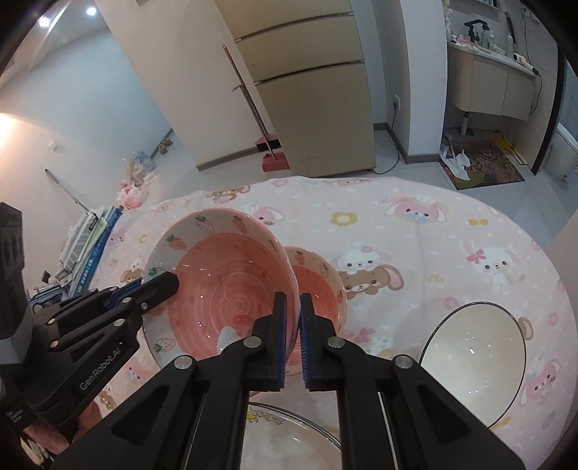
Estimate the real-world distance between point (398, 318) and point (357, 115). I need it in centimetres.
Around 105.4 centimetres, point to point.

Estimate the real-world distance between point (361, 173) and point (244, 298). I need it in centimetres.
Around 132.1 centimetres, point to point.

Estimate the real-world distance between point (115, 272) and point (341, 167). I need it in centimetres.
Around 123.6 centimetres, point to point.

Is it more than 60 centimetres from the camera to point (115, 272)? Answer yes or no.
no

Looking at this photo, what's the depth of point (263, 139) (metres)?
That's 1.389 metres.

